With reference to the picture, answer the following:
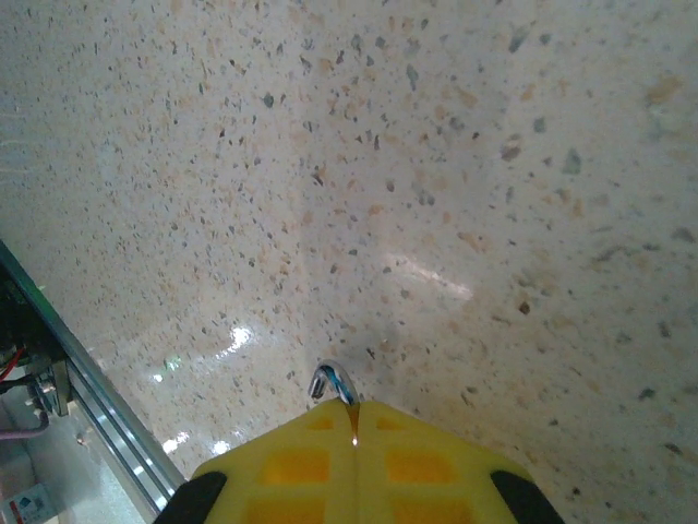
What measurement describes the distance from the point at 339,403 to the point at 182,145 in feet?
0.324

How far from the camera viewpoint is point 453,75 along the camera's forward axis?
74 millimetres

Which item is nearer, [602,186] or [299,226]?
[602,186]

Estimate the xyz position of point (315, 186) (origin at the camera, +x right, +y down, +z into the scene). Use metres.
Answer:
(-0.008, -0.019, 0.103)

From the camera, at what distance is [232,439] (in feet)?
0.549

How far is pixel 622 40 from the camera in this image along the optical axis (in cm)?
5.7

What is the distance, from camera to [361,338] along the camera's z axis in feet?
0.345

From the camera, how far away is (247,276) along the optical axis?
132 millimetres

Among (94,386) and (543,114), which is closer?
(543,114)

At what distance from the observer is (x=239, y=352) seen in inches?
5.76

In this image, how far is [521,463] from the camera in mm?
84

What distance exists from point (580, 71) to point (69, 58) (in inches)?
8.06

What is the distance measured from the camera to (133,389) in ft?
0.766

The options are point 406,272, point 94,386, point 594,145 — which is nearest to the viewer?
point 594,145

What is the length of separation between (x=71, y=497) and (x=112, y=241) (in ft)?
1.414

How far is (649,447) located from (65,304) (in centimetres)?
32.5

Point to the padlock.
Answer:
(332, 383)

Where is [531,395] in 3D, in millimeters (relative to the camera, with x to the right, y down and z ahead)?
(34, 24, 79)
